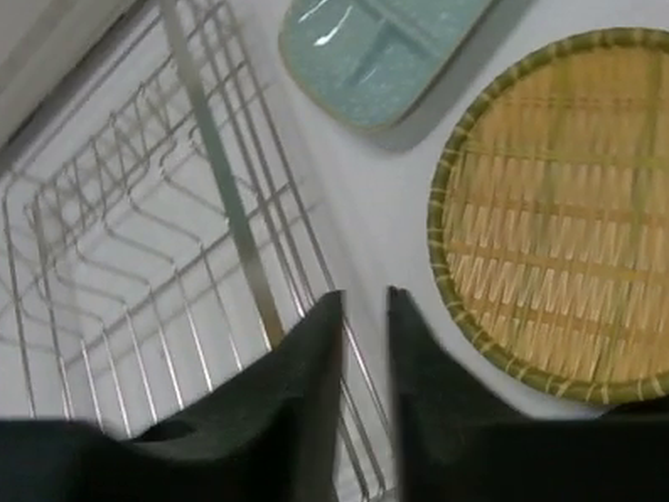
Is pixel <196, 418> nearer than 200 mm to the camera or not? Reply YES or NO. YES
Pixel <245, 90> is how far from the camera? 506 mm
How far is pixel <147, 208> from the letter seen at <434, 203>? can't see any letter
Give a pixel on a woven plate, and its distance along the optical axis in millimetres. <619, 216>, 305 mm
